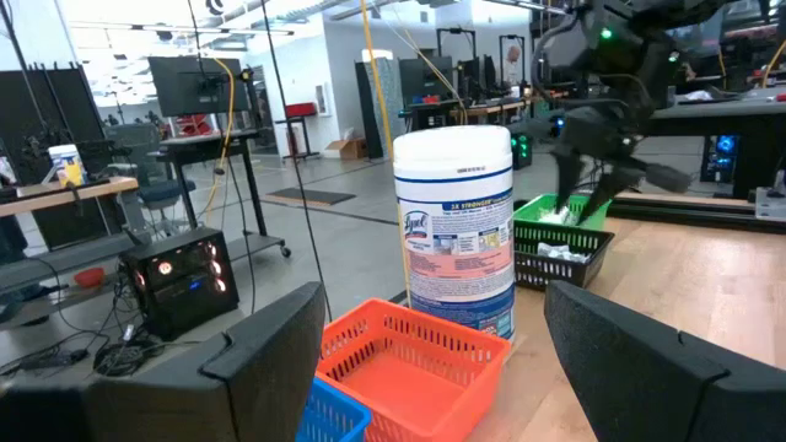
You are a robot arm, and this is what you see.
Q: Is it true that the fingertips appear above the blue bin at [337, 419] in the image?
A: yes
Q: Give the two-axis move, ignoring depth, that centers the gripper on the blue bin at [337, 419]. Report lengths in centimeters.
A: left: 5.1 centimetres and down: 16.3 centimetres
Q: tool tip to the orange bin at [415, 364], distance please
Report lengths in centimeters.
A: 29.0 centimetres
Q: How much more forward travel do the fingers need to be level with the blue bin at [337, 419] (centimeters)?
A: 11.4 centimetres
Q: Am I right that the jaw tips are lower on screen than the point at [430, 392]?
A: no
